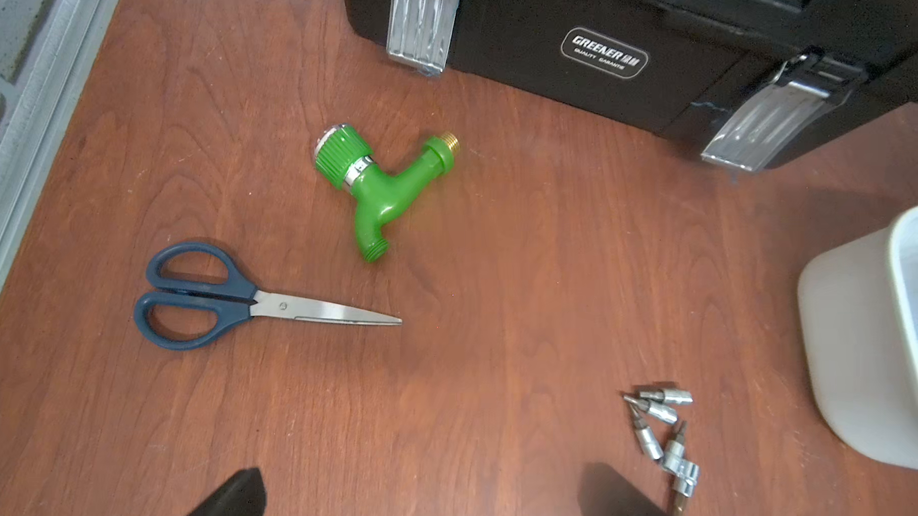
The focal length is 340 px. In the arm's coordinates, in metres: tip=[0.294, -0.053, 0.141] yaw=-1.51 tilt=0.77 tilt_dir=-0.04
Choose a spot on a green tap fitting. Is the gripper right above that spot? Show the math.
Green tap fitting: pixel (383, 194)
Where the gripper would land: (406, 431)
Gap right in the picture ~ -0.018 m
Gap up in the picture ~ 0.144 m
Picture right, in the arm's axes = (cos(yaw), sin(yaw)) = (cos(-1.51), sin(-1.51)) = (0.061, -0.998)
Picture up, in the arm's axes = (-sin(yaw), cos(yaw)) = (0.998, 0.061)
Move = gap right * picture right + gap up * picture up = -0.018 * (0.061, -0.998) + 0.144 * (0.998, 0.061) = (0.143, 0.027) m
Target = tip + move = (0.294, -0.053) + (0.143, 0.027) = (0.437, -0.026) m
Distance to move = sqrt(0.143**2 + 0.027**2) = 0.146 m
Lined up (within 0.02 m)? 0.146 >= 0.02, so no
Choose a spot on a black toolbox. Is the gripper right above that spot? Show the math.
Black toolbox: pixel (667, 51)
Where the gripper would land: (406, 431)
Gap right in the picture ~ 0.169 m
Gap up in the picture ~ 0.225 m
Picture right, in the arm's axes = (cos(yaw), sin(yaw)) = (cos(-1.51), sin(-1.51)) = (0.061, -0.998)
Picture up, in the arm's axes = (-sin(yaw), cos(yaw)) = (0.998, 0.061)
Move = gap right * picture right + gap up * picture up = 0.169 * (0.061, -0.998) + 0.225 * (0.998, 0.061) = (0.235, -0.155) m
Target = tip + move = (0.294, -0.053) + (0.235, -0.155) = (0.529, -0.208) m
Distance to move = sqrt(0.235**2 + (-0.155)**2) = 0.282 m
Lined up (within 0.02 m)? 0.282 >= 0.02, so no
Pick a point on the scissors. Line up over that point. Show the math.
Scissors: pixel (235, 299)
Where the gripper would land: (406, 431)
Gap right in the picture ~ -0.114 m
Gap up in the picture ~ 0.079 m
Picture right, in the arm's axes = (cos(yaw), sin(yaw)) = (cos(-1.51), sin(-1.51)) = (0.061, -0.998)
Picture up, in the arm's axes = (-sin(yaw), cos(yaw)) = (0.998, 0.061)
Move = gap right * picture right + gap up * picture up = -0.114 * (0.061, -0.998) + 0.079 * (0.998, 0.061) = (0.072, 0.119) m
Target = tip + move = (0.294, -0.053) + (0.072, 0.119) = (0.366, 0.066) m
Distance to move = sqrt(0.072**2 + 0.119**2) = 0.139 m
Already lined up (within 0.02 m)? 0.139 >= 0.02, so no
